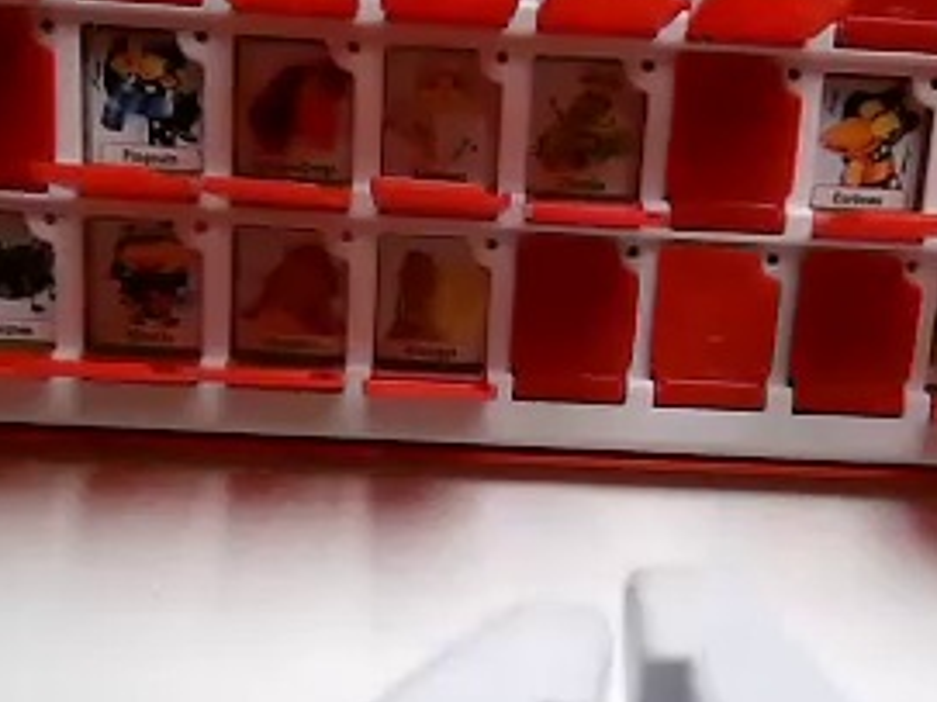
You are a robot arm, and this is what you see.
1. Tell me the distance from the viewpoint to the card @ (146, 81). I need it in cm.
Looking through the camera, the card @ (146, 81) is about 25 centimetres away.
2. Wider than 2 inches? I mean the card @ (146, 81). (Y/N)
N
